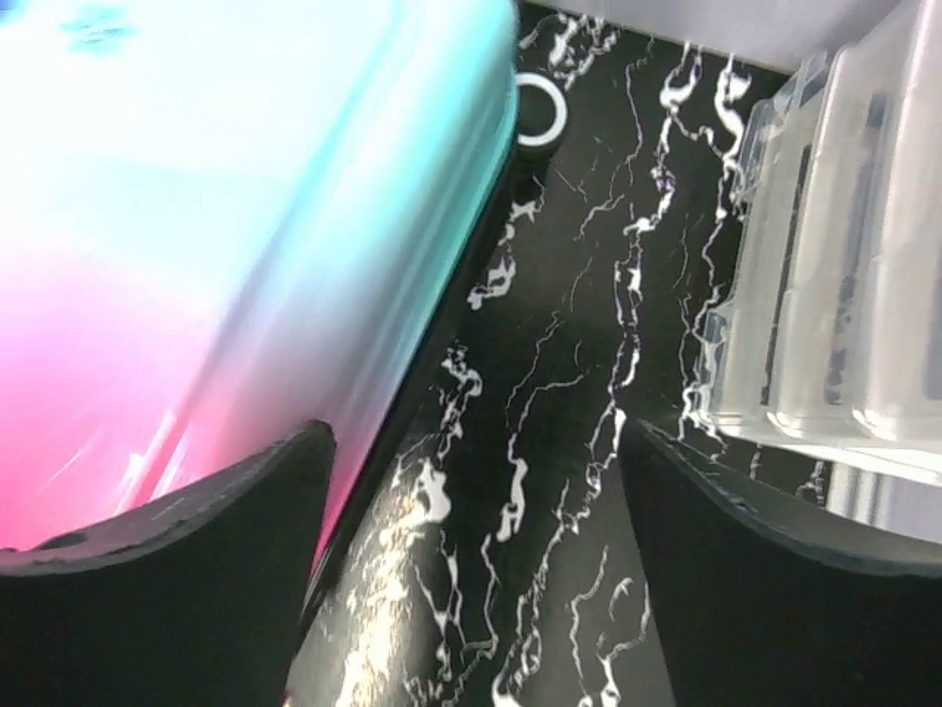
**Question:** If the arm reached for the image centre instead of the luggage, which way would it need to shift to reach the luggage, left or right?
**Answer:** Left

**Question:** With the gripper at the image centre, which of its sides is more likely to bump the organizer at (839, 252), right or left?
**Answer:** Right

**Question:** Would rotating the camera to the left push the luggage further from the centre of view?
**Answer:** No

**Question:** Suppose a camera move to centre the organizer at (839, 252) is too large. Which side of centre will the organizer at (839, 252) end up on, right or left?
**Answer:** Left

